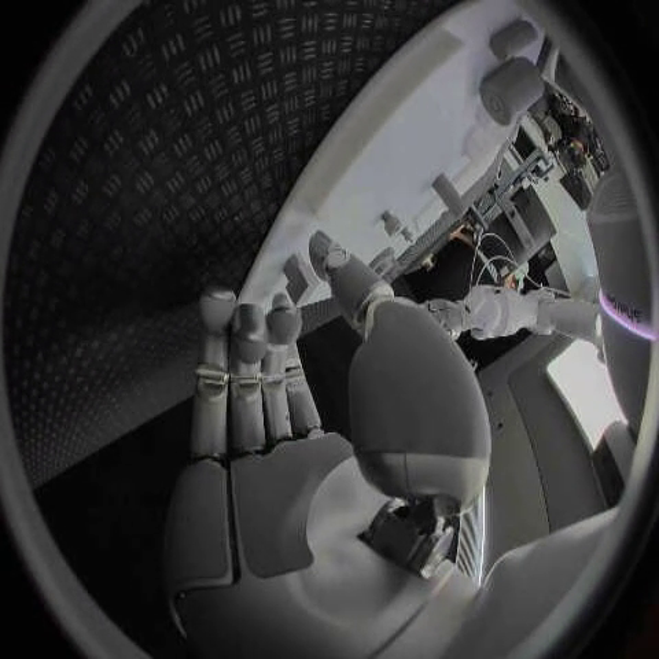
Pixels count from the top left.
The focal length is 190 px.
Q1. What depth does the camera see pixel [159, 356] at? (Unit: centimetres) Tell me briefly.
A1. Pixel [159, 356] lies at roughly 11.1 cm from the camera.

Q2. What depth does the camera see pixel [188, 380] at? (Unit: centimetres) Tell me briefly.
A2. Pixel [188, 380] lies at roughly 18.1 cm from the camera.

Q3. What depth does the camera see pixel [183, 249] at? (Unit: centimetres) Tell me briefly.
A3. Pixel [183, 249] lies at roughly 7.1 cm from the camera.

